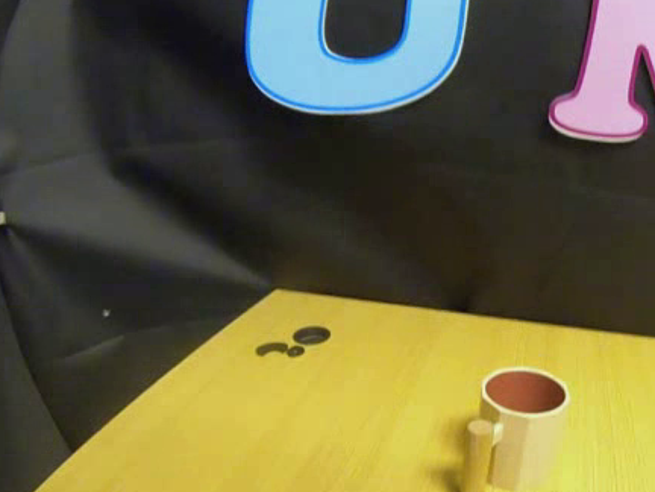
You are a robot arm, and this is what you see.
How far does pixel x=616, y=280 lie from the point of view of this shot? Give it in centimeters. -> 54.7
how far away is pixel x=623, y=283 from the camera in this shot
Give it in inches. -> 21.4
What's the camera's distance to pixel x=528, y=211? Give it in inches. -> 22.3
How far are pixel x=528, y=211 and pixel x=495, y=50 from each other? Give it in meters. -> 0.232
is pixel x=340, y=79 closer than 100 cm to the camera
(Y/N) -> Y
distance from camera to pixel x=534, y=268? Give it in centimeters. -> 59.2
